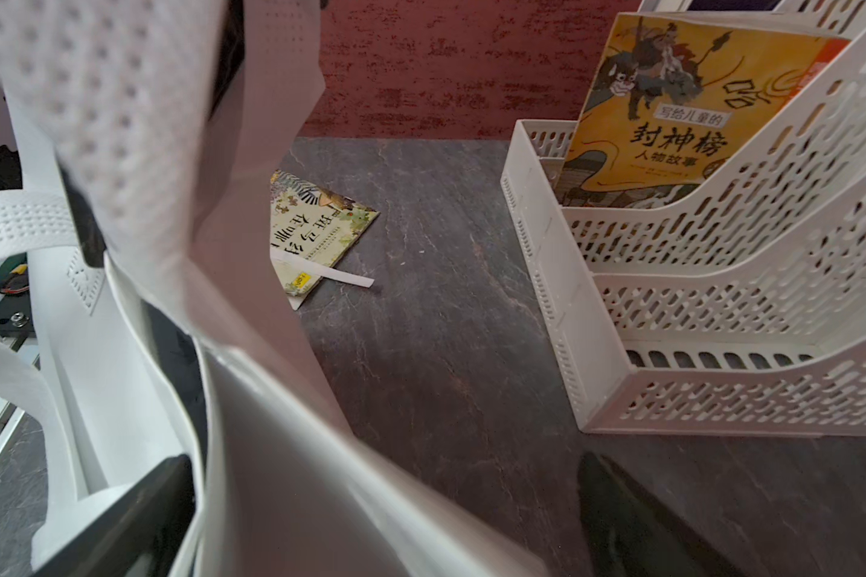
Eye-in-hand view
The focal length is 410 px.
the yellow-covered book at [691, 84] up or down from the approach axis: up
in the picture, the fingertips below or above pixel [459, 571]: above
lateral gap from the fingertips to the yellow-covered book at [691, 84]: 25 centimetres right
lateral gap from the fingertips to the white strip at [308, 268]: 8 centimetres left
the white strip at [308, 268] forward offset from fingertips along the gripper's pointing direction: 32 centimetres
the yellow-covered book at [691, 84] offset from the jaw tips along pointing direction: 30 centimetres
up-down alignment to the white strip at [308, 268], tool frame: 12 centimetres down
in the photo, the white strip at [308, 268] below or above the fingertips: above
